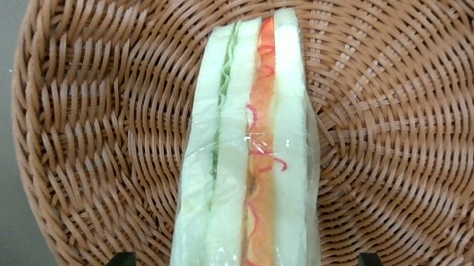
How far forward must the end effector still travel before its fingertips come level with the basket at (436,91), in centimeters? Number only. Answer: 6
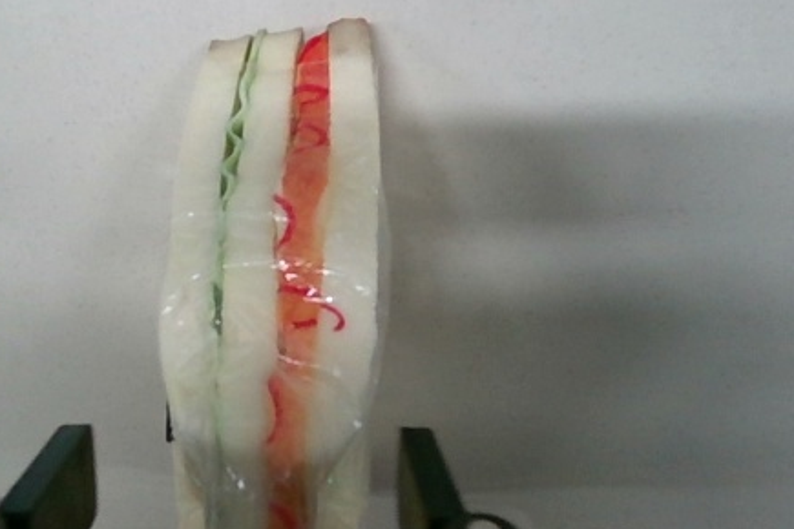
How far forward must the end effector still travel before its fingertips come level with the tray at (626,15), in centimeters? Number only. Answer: 4
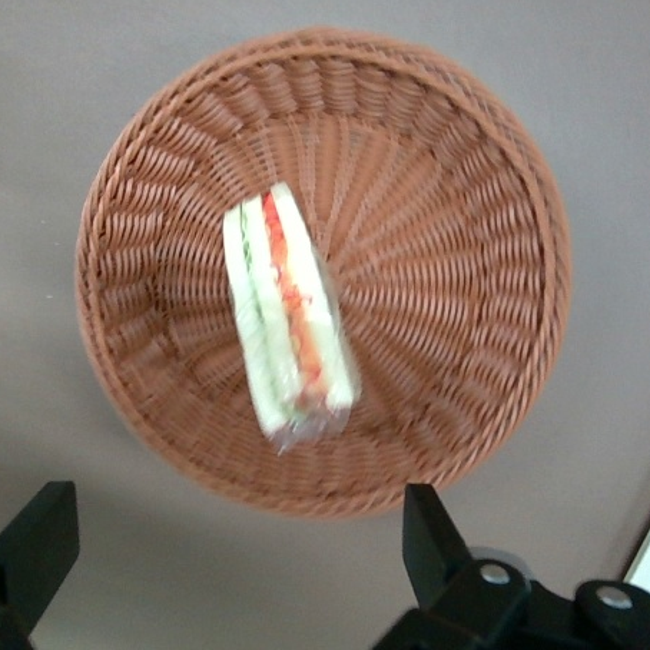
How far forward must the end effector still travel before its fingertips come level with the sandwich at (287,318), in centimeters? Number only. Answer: 13
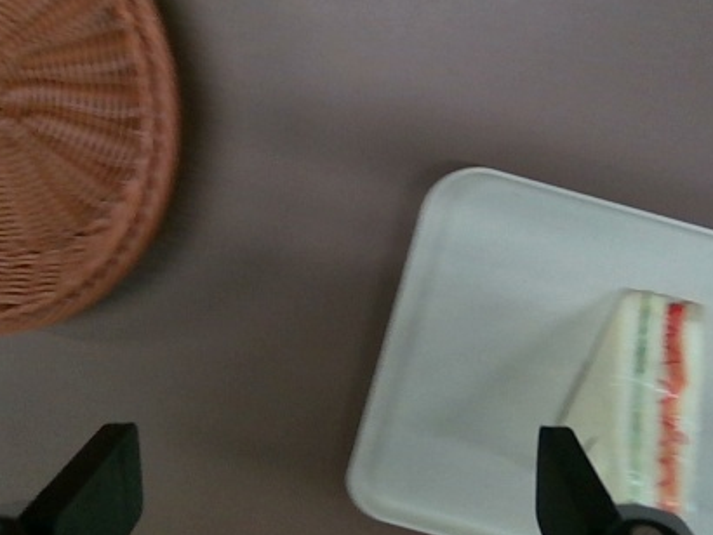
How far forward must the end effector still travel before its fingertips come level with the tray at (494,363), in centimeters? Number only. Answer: 27
